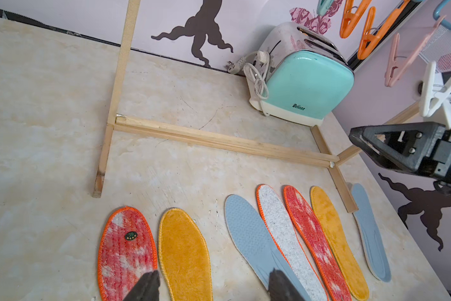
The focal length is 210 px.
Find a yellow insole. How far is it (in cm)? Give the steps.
Location: (183, 251)
Opposite edges: (169, 289), (211, 283)
Size in the image = √((211 − 169)² + (289 − 283)²) = 42 px
Real size ≈ 6.4 cm
Depth = focal length × real size / size in the image = 210 × 6.4 / 42 = 32.0 cm
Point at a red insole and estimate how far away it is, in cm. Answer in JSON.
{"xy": [302, 216], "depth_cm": 48.3}
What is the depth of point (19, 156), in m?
0.324
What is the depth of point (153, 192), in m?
0.380
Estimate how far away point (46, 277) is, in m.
0.266
